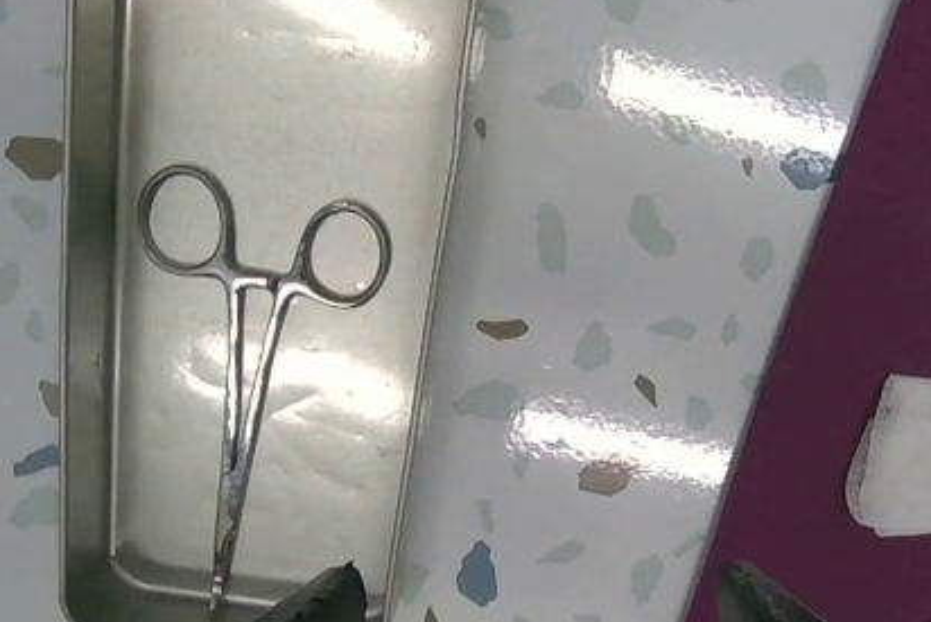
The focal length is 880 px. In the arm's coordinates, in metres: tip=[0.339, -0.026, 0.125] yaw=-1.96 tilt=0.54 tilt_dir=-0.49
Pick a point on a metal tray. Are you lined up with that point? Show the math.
Metal tray: at (272, 32)
Going straight down, the gripper lands at: (533, 397)
Offset right in the image ≈ -0.065 m
Offset up in the image ≈ 0.097 m
Image right, in the arm's axes = (cos(yaw), sin(yaw)) = (cos(-1.96), sin(-1.96)) = (-0.379, -0.925)
Image up, in the arm's axes = (-sin(yaw), cos(yaw)) = (0.925, -0.379)
Move = offset right × image right + offset up × image up = -0.065 × (-0.379, -0.925) + 0.097 × (0.925, -0.379) = (0.114, 0.023) m
New position = tip + move = (0.339, -0.026) + (0.114, 0.023) = (0.453, -0.003) m
Distance to move = √(0.114² + 0.023²) = 0.116 m
Lined up (within 0.02 m)? 0.116 ≥ 0.02, so no
